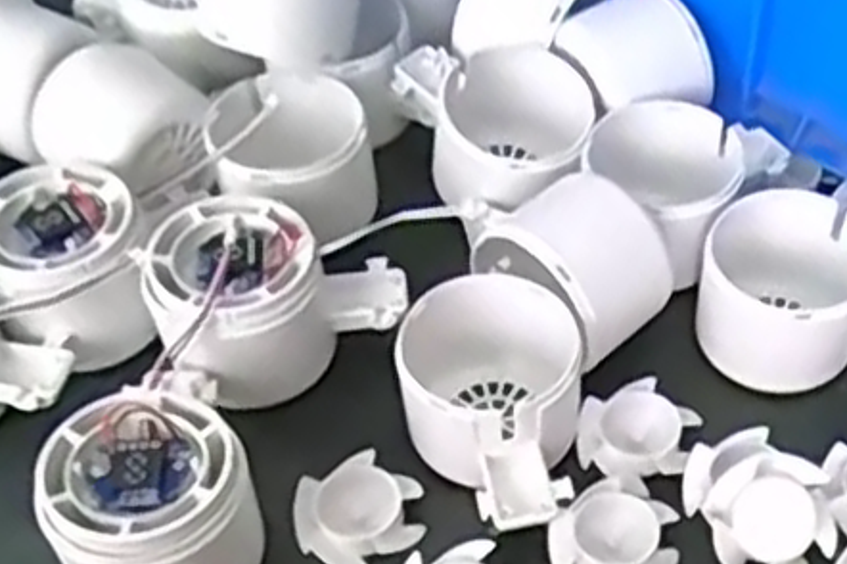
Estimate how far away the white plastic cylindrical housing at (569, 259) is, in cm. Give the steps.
Edge pixels: (515, 208), (645, 325)
True size ≈ 6.1 cm
Apparent size = √((645 − 515)² + (325 − 208)²) = 175 px
Focal length ≈ 1180 px
Distance = focal length × true size / apparent size = 1180 × 6.1 / 175 = 41.1 cm
